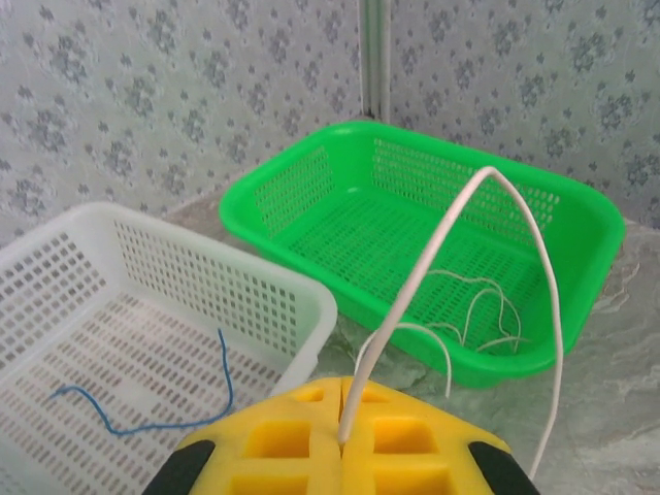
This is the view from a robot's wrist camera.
Query: How far does point <330, 50> lie from the point of view of this shot, in centimeters? Reply in plain English.
Result: 70.7 centimetres from the camera.
Query: How far is point <233, 428> from where the picture was taken, in centimeters? Reply in plain English.
Result: Estimated at 6.8 centimetres.
Query: Checking: how far is point <487, 220> from my camera right now, in centimeters? Reply in plain English.
Result: Looks like 49.9 centimetres.
Query: What's the distance from my viewpoint to point <43, 279>, in centimeters? Reply in plain English.
Result: About 43.1 centimetres.
Query: When you look at this picture and think about how far things are from the camera, which would you say is nearer, point <329, 442> or point <611, 101>? Reply in plain English.
Result: Going with point <329, 442>.
Query: Tell me the distance between the camera and point <305, 363>. (in centimeters) Reply in plain English.
Result: 28.7 centimetres or so.
